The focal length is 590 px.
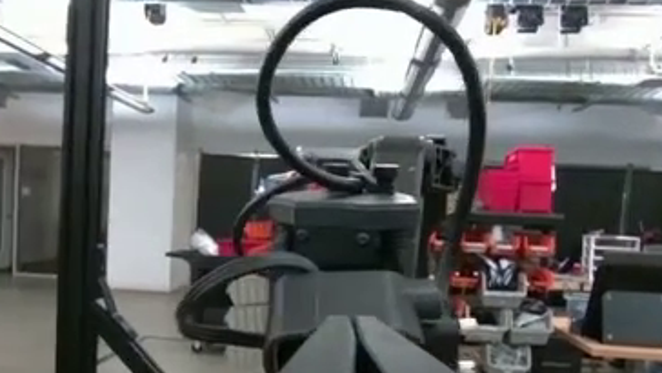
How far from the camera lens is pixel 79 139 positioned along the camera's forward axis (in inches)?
23.43

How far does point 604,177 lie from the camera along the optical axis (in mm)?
4669

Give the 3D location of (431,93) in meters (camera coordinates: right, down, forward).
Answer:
(0.783, -0.719, 4.766)

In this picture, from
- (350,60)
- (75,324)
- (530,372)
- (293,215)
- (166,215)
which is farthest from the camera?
(166,215)

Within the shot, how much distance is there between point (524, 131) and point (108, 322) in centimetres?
459.8

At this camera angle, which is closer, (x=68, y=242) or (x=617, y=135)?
(x=68, y=242)

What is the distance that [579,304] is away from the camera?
87.51 inches

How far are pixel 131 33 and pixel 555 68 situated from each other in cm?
307.2

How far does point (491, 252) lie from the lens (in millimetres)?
2098

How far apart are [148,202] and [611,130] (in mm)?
3802

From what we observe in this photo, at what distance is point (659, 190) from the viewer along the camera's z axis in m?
4.66

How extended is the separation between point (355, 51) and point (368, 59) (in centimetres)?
11.8

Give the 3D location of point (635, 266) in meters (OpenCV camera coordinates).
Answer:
(1.046, 0.280, 2.067)

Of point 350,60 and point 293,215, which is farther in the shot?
point 350,60

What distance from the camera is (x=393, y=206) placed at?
0.25m

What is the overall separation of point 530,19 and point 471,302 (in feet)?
8.62

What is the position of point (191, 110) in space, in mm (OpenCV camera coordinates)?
(-1199, -646, 5016)

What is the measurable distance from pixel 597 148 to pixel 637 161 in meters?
0.31

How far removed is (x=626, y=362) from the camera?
230.9 cm

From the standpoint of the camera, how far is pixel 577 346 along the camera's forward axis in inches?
80.19

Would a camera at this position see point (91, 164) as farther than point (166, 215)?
No

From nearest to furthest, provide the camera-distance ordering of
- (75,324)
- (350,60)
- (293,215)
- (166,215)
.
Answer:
(293,215) < (75,324) < (350,60) < (166,215)

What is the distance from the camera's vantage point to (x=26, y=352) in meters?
3.65
